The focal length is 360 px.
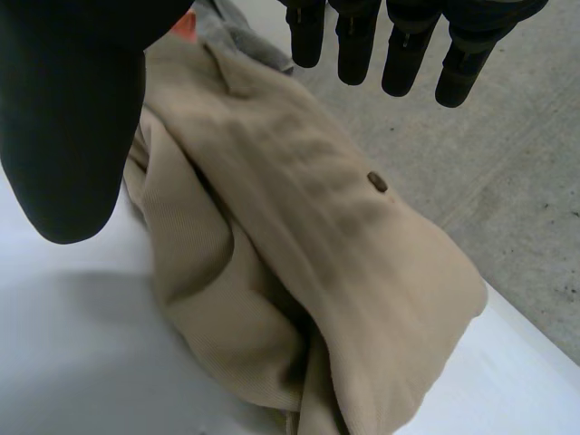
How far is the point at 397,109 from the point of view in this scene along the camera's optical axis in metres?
0.74

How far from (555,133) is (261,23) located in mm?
632

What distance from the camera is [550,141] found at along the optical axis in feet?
1.88

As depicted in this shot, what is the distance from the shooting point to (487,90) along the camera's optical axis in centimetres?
63.9

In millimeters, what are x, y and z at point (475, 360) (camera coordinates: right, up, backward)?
(148, -115, -279)

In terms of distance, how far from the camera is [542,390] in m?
0.32

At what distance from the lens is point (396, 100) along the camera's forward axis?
0.75 metres

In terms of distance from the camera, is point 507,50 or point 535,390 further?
point 507,50

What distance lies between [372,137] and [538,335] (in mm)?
468

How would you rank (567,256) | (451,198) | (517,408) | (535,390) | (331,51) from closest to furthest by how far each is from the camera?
1. (517,408)
2. (535,390)
3. (567,256)
4. (451,198)
5. (331,51)

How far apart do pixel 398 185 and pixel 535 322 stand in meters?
0.33

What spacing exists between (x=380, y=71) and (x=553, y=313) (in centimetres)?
56.1

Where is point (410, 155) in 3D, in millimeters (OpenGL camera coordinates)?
(249, 119, -716)

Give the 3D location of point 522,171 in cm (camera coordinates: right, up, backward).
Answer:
(39.5, 7.2, -59.4)

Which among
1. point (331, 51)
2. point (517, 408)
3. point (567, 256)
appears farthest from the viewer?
point (331, 51)

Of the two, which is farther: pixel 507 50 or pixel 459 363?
pixel 507 50

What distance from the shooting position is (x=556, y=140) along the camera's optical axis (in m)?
0.57

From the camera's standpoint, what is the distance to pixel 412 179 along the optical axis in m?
0.71

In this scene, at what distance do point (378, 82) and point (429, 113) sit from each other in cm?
14.4

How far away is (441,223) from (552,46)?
1.114 feet

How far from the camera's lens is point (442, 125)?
0.68 meters

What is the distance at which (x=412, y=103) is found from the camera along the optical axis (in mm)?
724

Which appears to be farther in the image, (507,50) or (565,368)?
(507,50)
